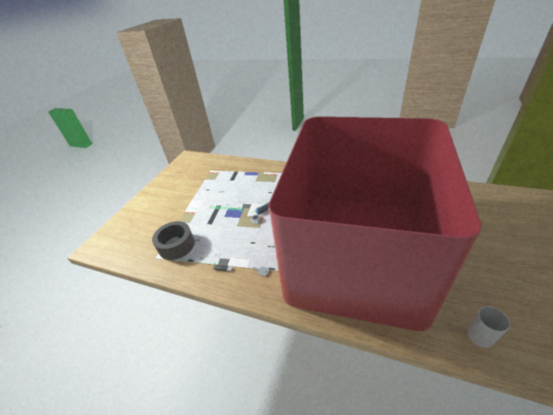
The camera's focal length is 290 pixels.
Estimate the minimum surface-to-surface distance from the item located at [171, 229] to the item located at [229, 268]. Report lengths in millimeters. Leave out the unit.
98
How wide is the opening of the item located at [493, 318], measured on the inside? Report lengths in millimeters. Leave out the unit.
46
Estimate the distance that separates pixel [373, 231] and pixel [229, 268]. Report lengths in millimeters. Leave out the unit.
427
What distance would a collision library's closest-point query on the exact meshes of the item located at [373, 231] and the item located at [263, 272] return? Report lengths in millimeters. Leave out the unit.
47
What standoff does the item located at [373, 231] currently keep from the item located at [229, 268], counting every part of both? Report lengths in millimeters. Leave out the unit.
144
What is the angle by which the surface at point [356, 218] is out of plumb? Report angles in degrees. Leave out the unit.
90
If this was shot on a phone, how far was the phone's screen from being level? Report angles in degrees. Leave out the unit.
49
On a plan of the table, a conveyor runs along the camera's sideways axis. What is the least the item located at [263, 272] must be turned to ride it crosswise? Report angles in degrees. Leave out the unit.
58
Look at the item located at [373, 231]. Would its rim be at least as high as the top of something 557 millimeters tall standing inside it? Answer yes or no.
no
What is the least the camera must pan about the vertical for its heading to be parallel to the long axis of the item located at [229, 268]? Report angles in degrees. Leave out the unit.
75
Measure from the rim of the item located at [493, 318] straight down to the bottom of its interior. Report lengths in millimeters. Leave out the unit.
65
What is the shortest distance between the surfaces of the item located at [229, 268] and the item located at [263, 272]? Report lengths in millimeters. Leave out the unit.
53
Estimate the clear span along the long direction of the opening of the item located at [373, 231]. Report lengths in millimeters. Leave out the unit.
382
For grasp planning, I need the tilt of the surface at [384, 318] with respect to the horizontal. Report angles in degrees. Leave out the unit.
90
